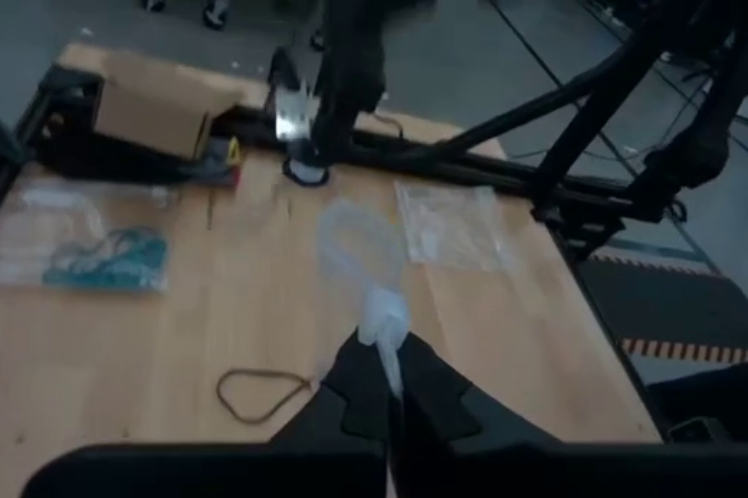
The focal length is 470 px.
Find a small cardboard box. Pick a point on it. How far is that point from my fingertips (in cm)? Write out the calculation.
Where the fingertips would meet: at (385, 344), depth ~ 11.0 cm
Small cardboard box: at (158, 108), depth ~ 47.0 cm
Forward = object depth - fingertip depth = 47.0 - 11.0 = 36.0 cm
Right of the fingertips ~ -19.7 cm
Down from the fingertips ~ -17.6 cm
Distance = sqrt(forward**2 + right**2 + down**2) = sqrt(36.0**2 + (-19.7)**2 + (-17.6)**2) = 44.7 cm
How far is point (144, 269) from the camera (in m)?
0.448
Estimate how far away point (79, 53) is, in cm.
68.4
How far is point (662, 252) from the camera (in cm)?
226.6
